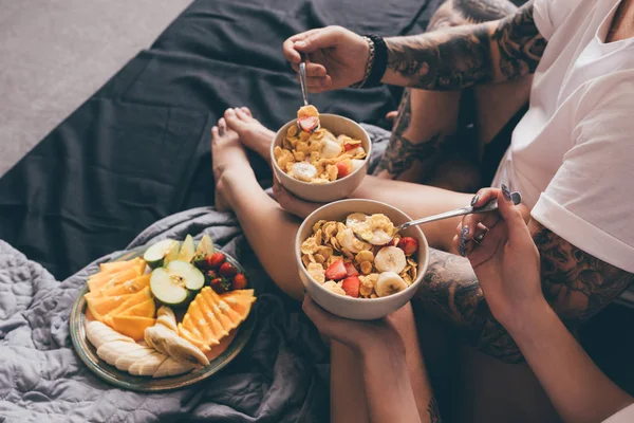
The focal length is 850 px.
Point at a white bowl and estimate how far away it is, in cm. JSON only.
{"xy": [348, 301], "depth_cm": 92.7}
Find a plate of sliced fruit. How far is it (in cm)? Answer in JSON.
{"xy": [163, 315], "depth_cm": 117.5}
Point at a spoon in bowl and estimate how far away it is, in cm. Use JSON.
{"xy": [441, 217], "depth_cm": 96.4}
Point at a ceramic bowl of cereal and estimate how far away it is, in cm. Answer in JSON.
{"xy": [358, 259], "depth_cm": 96.5}
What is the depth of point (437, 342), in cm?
113.7
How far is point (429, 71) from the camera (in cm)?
128.9
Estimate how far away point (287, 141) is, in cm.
114.7
